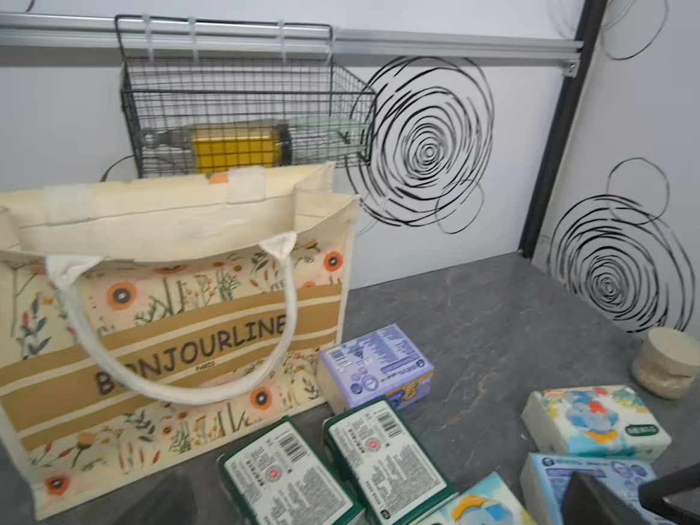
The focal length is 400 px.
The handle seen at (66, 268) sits thirty-one centimetres from the camera.
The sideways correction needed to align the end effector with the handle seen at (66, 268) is twenty-four centimetres to the left.
